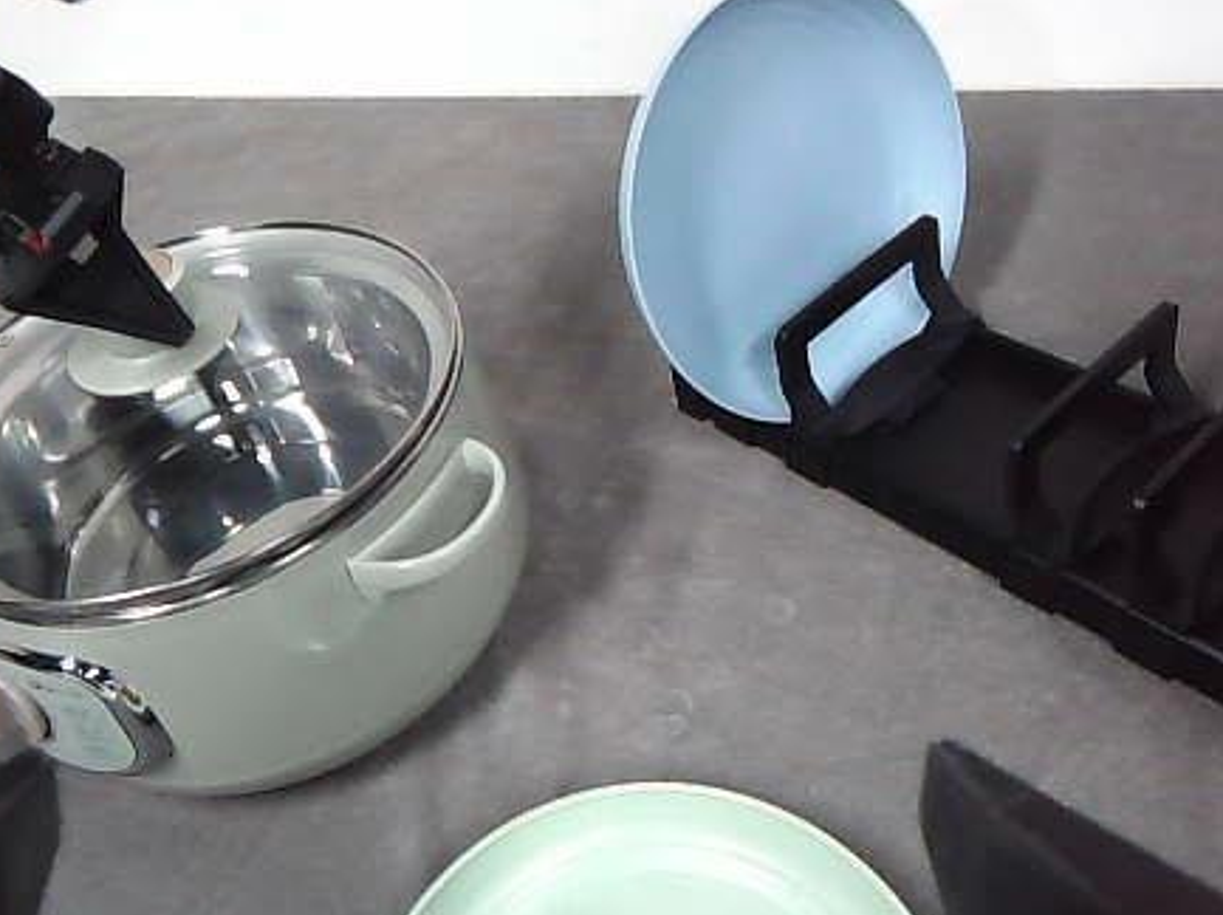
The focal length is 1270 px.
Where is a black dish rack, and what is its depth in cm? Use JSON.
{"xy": [1117, 464], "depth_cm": 53.3}
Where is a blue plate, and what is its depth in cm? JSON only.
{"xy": [795, 134], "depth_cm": 59.5}
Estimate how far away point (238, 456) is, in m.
0.629
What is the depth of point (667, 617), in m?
0.563
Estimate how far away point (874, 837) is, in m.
0.472
